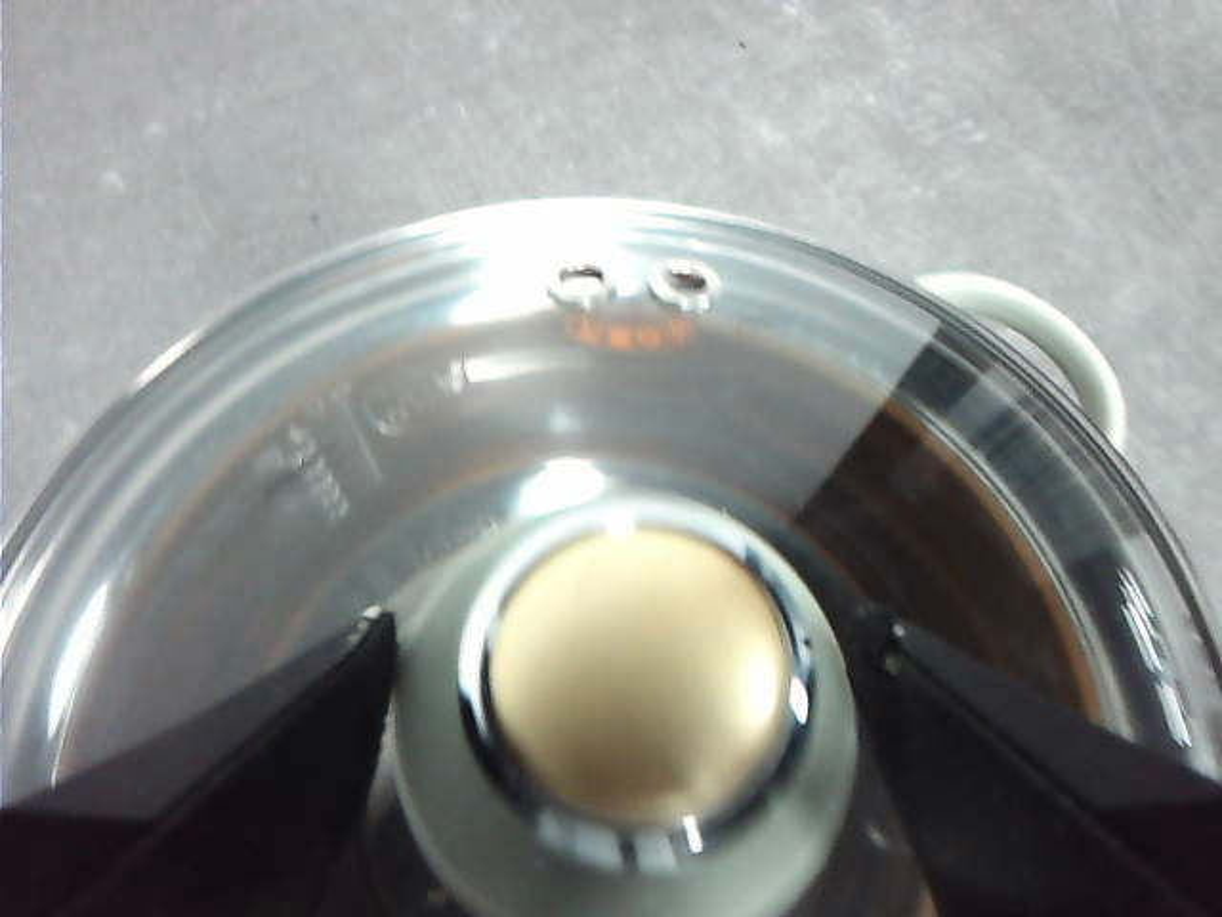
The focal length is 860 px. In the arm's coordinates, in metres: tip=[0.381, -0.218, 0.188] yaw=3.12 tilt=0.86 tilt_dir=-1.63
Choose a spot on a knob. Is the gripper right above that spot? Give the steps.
Knob: at (636, 669)
Spot straight below the gripper: (625, 635)
Gap right in the image ≈ 0.001 m
Gap up in the image ≈ -0.011 m
Image right, in the arm's axes = (cos(yaw), sin(yaw)) = (cos(3.12), sin(3.12)) = (-1.000, 0.022)
Image up, in the arm's axes = (-sin(yaw), cos(yaw)) = (-0.022, -1.000)
Move = gap right × image right + gap up × image up = 0.001 × (-1.000, 0.022) + (-0.011) × (-0.022, -1.000) = (-0.001, 0.011) m
Goal = tip + move = (0.381, -0.218) + (-0.001, 0.011) = (0.380, -0.207) m
Distance to move = √((-0.001)² + 0.011²) = 0.011 m
Lined up (within 0.02 m)? 0.011 < 0.02, so yes
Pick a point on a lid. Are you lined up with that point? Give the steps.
Lid: at (478, 381)
Spot straight below the gripper: (625, 635)
Gap right in the image ≈ -0.033 m
Gap up in the image ≈ 0.074 m
Image right, in the arm's axes = (cos(yaw), sin(yaw)) = (cos(3.12), sin(3.12)) = (-1.000, 0.022)
Image up, in the arm's axes = (-sin(yaw), cos(yaw)) = (-0.022, -1.000)
Move = gap right × image right + gap up × image up = -0.033 × (-1.000, 0.022) + 0.074 × (-0.022, -1.000) = (0.031, -0.075) m
Goal = tip + move = (0.381, -0.218) + (0.031, -0.075) = (0.412, -0.293) m
Distance to move = √(0.031² + (-0.075)²) = 0.081 m
Lined up (within 0.02 m)? 0.081 ≥ 0.02, so no
